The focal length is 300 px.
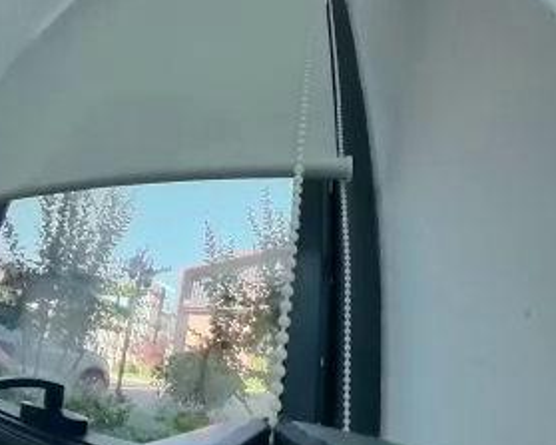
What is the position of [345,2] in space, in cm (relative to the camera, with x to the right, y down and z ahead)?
(11.7, -39.0, 48.5)

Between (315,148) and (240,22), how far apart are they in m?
0.298

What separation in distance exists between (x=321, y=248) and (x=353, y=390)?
0.472 ft

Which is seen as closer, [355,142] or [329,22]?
[355,142]

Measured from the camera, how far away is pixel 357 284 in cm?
25.0

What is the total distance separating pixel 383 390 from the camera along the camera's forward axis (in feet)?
0.667

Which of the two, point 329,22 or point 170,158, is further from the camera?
point 329,22

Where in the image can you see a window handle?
(54,418)

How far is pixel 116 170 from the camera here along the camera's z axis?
1.049 feet

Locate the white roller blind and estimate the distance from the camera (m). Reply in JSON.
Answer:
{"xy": [160, 70], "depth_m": 0.406}

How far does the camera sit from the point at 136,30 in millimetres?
481

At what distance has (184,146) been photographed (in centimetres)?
32.5

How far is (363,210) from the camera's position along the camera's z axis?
0.283 metres

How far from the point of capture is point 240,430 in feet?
0.279

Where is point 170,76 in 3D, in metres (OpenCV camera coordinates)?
(-0.145, -0.204, 0.394)

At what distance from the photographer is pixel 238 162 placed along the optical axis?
0.306 metres

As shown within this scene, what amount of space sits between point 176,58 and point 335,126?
268 millimetres

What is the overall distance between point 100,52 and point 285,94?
36.7 cm

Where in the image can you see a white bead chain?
(299,168)

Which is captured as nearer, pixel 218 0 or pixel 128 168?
pixel 128 168
